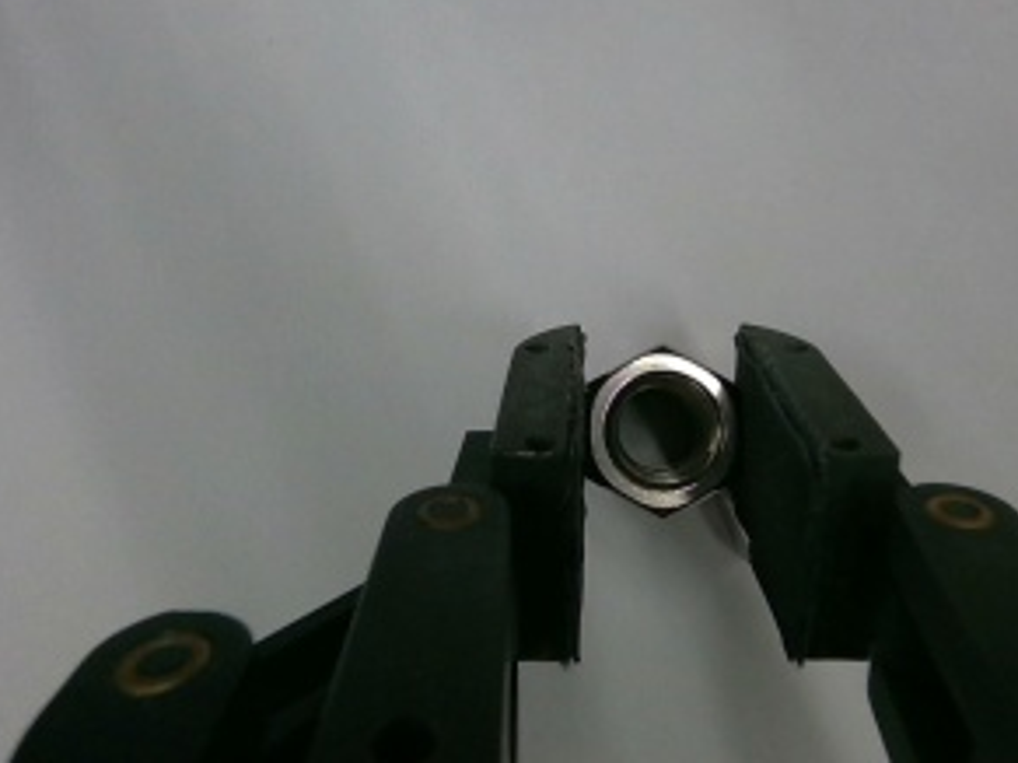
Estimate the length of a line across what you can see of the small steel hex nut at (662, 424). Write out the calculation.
Physical size: about 2.0 cm
Opposite edges: (662, 351), (662, 516)
Apparent size = 516 - 351 = 165 px
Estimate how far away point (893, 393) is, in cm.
12.6
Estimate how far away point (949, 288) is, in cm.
12.9
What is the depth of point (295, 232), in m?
0.13
